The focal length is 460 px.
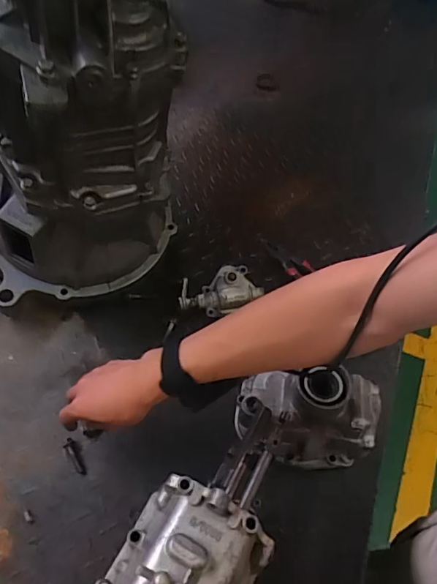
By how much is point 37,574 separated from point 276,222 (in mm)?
673

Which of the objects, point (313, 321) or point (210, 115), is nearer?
point (313, 321)

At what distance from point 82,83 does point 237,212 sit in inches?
19.37

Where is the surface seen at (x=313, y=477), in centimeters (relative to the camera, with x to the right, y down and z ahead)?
(12.8, 25.1, 61.8)

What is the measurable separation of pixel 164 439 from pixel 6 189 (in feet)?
1.32

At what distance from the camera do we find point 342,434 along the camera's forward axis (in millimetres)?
569

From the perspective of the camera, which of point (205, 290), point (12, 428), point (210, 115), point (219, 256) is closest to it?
point (12, 428)

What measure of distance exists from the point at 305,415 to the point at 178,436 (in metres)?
0.18

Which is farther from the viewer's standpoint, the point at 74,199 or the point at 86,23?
the point at 74,199

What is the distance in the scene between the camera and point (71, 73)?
1.344 feet

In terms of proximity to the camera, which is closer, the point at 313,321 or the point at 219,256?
the point at 313,321

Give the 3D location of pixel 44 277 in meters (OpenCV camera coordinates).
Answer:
(-0.261, -0.021, 0.685)

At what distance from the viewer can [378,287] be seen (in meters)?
0.33

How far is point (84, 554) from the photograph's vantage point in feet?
1.82

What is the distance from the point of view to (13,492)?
0.59 metres

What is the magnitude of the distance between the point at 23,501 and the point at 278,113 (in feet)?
3.17

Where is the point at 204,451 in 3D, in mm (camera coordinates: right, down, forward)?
(-19, 216, 619)

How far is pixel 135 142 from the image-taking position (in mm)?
520

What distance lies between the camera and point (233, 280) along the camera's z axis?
714 mm

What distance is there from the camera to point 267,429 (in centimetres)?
56.6

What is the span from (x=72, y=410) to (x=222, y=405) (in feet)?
0.69

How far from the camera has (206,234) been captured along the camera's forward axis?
837 mm

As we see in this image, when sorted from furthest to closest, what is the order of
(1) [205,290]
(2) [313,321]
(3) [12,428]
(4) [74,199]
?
(1) [205,290] > (3) [12,428] > (4) [74,199] > (2) [313,321]
